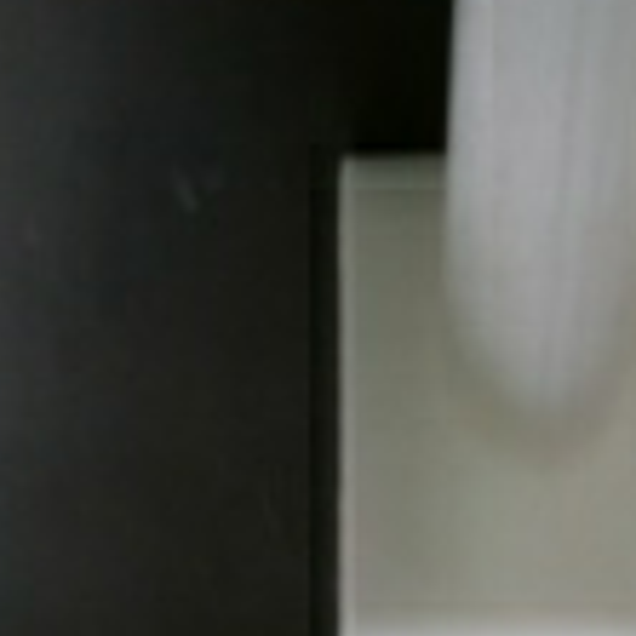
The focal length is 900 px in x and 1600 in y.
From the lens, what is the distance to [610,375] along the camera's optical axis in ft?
0.233

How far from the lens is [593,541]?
66mm

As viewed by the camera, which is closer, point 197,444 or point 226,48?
point 226,48

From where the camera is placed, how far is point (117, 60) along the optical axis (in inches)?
3.11

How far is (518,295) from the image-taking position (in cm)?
6.8

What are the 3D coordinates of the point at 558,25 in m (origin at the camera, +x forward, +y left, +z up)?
(0.058, -0.015, 0.011)

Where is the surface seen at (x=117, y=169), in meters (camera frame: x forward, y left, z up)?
(0.084, 0.018, 0.008)

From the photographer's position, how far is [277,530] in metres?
0.104

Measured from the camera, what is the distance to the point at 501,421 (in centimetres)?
7.0

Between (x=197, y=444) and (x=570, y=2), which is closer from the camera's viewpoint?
(x=570, y=2)

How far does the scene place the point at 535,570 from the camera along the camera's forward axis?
0.065 m

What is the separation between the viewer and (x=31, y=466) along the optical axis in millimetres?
100

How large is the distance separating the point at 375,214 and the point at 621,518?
0.026 meters

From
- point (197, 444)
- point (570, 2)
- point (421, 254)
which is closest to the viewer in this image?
point (570, 2)

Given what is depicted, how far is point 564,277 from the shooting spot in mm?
67

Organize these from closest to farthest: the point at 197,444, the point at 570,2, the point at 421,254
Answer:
the point at 570,2
the point at 421,254
the point at 197,444

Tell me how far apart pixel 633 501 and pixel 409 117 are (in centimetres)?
2.7

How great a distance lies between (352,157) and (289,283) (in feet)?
0.035

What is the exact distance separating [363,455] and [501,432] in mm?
11

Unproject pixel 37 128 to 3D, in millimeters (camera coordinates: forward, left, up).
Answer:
(82, 25, 10)
